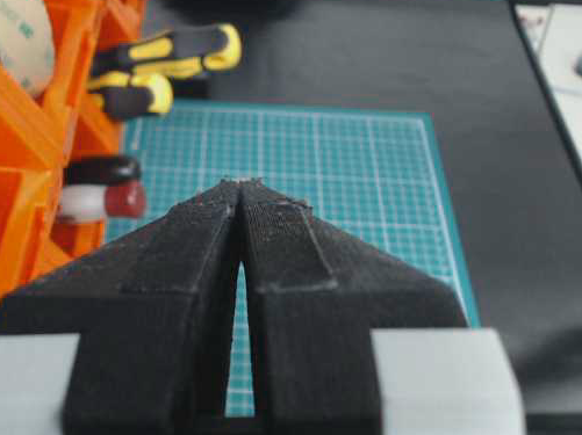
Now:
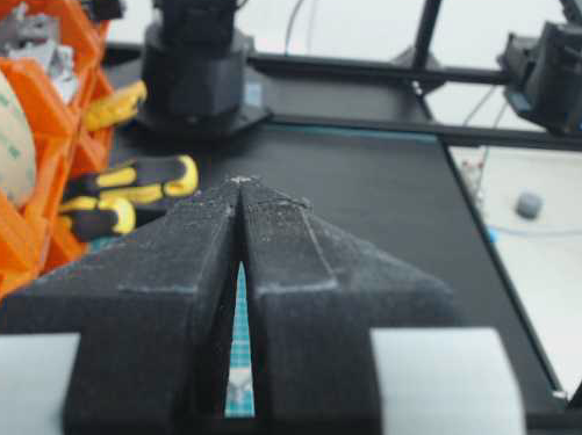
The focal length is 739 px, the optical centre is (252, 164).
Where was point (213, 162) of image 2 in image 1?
[258, 26]
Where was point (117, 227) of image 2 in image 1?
[154, 107]
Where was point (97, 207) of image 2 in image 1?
[129, 84]
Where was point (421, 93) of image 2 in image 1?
out of view
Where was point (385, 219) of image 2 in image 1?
[443, 87]
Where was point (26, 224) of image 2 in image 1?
[44, 114]
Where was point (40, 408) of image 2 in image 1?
on the gripper
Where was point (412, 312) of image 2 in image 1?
on the gripper
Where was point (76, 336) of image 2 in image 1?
on the gripper
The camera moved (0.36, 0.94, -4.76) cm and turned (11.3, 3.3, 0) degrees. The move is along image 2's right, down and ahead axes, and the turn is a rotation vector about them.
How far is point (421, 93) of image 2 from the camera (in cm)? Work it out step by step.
Same point in image 1: out of view, so can't triangulate
Depth ≈ 102.0 cm
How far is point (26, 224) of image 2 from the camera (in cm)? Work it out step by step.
Same point in image 1: (44, 114)
Lens distortion: small
With the camera's turn undone = (44, 114) rotated by (-11.3, -3.3, 0) degrees = (-4, 261)
Parallax in y = 261 - 224 = 37 px
Pixels from centre = 261 - 164 = 97 px
Depth = (focal length * move down - pixels from centre * move ahead) / parallax = (739 * 0.94 - 97 * (-4.76)) / 37 = (694.66 - (-461.72)) / 37 = 1156.38 / 37 = 31.3 cm
